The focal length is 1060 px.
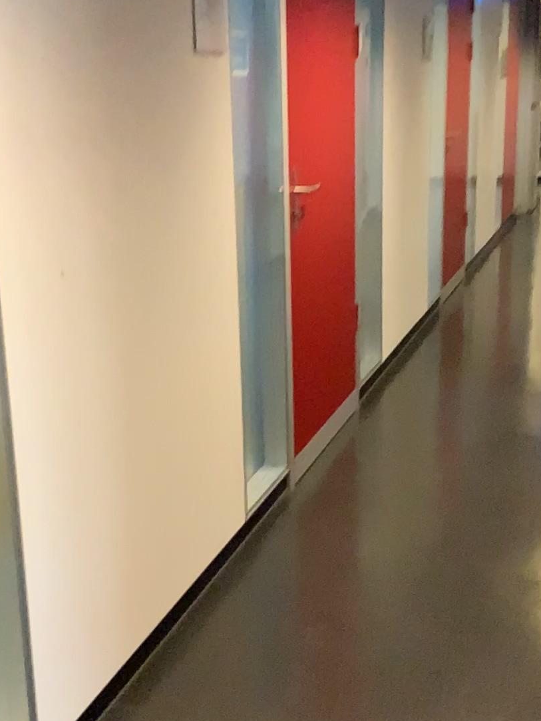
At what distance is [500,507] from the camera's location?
143 inches

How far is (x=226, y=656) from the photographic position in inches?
108

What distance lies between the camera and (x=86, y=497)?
7.51ft

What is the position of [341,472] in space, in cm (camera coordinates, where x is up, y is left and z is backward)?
(-42, -27, -403)

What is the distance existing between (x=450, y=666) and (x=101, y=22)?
1.74 metres

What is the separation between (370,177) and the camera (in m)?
4.63

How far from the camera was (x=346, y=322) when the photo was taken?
446 centimetres

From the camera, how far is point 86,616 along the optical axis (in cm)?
233

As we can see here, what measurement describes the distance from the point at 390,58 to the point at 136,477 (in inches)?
113

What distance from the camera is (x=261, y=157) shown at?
3.48 m

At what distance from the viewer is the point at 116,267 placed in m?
2.37

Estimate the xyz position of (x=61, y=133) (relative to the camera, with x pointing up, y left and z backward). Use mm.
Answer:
(450, 413, -2082)

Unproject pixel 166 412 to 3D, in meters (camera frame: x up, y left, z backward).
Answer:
(-0.13, 0.27, -2.74)

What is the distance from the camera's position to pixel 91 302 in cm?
225

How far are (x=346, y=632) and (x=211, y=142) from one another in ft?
4.55
